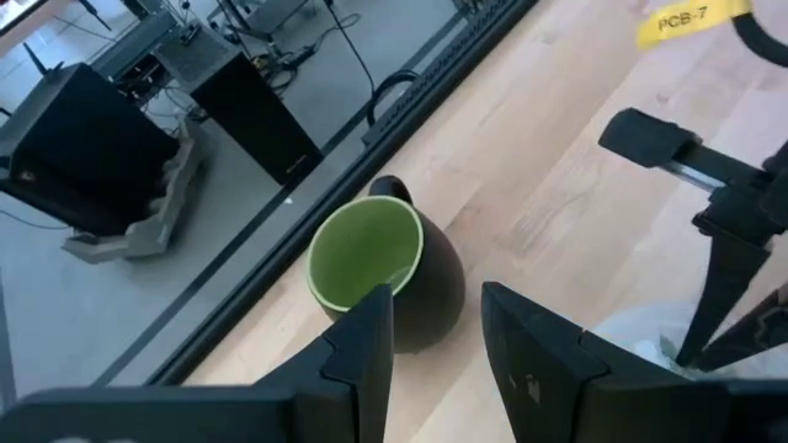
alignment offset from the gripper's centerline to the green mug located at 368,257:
3.2 centimeters to the left, then 6.8 centimeters down
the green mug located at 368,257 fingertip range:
18.9 centimeters
